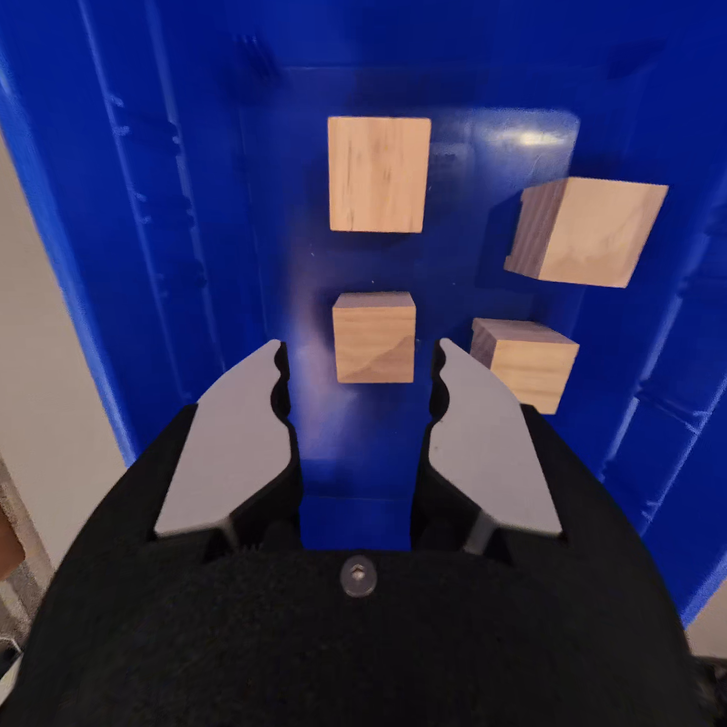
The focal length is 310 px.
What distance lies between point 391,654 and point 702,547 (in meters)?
0.150

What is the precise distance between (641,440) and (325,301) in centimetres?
17.0

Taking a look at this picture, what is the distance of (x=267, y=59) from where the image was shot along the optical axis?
5.07 inches

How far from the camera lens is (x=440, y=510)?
7.1cm

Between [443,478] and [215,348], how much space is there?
0.377ft

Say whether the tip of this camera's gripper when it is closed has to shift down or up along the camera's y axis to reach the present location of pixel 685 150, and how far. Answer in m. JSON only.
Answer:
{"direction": "up", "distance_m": 0.073}

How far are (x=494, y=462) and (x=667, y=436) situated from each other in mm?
111

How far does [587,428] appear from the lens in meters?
0.169

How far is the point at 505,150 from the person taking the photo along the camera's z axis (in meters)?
0.147

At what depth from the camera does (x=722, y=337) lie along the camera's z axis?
10.9 cm

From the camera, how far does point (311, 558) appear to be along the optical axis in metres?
0.051

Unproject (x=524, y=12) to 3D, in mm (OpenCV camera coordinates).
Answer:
(56, -121, 105)

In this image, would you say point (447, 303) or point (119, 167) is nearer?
point (119, 167)

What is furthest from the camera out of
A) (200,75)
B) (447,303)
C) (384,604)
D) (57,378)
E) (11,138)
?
(57,378)

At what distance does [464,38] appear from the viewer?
0.388ft

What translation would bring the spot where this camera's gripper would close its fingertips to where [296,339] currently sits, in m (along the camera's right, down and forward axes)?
(-0.041, -0.005, 0.047)

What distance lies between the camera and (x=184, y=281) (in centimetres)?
11.7

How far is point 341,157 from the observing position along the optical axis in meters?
0.117

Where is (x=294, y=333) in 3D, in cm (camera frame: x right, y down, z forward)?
(-4.3, -1.9, 18.8)

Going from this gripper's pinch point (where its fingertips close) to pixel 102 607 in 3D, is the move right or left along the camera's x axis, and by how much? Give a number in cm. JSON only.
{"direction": "left", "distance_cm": 4.1}

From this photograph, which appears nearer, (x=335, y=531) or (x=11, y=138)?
(x=11, y=138)

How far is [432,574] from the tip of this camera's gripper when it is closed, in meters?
0.104

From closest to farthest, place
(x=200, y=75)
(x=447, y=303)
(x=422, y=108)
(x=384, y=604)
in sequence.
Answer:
(x=384, y=604)
(x=200, y=75)
(x=422, y=108)
(x=447, y=303)

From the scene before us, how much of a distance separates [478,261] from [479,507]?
14.1 centimetres

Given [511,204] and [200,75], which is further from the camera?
[511,204]

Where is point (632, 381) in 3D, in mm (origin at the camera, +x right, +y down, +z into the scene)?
(126, 8, 143)

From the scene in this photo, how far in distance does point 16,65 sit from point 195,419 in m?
0.085
